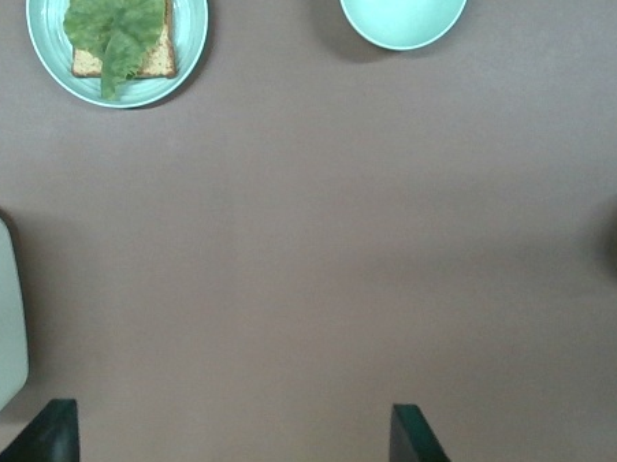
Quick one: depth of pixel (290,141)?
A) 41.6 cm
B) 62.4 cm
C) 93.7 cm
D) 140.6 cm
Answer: B
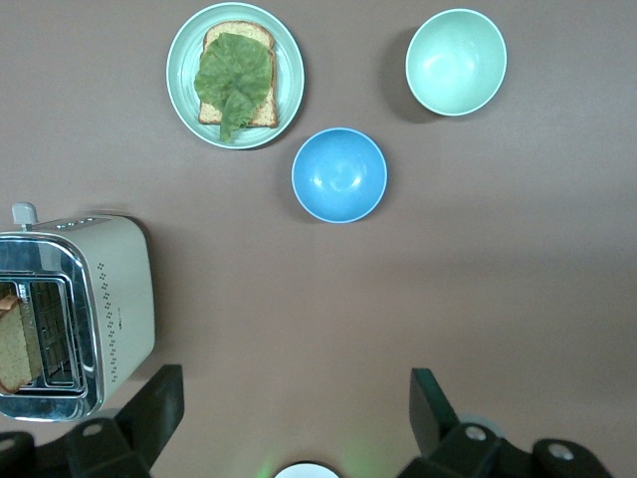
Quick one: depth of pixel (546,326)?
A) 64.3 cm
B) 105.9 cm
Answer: A
